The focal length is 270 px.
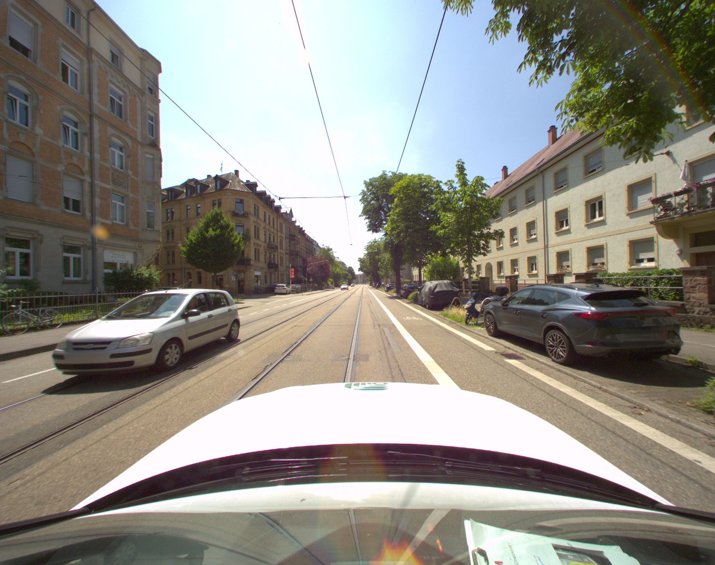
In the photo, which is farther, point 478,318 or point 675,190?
point 675,190

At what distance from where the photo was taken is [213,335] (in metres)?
6.46

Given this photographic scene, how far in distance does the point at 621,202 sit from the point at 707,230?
4.39m

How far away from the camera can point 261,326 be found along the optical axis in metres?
9.97

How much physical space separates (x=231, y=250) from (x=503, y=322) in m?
25.5

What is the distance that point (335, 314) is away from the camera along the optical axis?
13288mm

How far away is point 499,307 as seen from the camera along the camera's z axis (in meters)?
7.34

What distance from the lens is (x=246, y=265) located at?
130 ft

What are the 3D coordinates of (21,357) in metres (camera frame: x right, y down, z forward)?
(-8.29, 1.85, 6.50)

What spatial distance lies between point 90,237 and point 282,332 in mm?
17572

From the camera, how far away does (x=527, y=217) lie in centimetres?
2373

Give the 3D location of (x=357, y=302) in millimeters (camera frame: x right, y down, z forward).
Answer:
(-431, 1736, 21749)

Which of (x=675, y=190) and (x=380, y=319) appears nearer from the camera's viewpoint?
(x=380, y=319)

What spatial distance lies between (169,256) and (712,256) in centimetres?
5741

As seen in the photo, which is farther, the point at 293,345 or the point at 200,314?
the point at 293,345

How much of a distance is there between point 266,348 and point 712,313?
11.0 meters

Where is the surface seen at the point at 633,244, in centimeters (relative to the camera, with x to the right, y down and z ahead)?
(1481, -197, 1464)

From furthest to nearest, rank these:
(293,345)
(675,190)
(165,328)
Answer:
(675,190)
(293,345)
(165,328)

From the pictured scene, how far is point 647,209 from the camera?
44.9 feet

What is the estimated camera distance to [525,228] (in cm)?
2410

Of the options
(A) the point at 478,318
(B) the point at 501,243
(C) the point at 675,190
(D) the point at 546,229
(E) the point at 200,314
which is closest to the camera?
(E) the point at 200,314

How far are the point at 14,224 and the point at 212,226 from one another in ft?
44.0

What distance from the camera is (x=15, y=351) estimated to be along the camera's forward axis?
670 centimetres
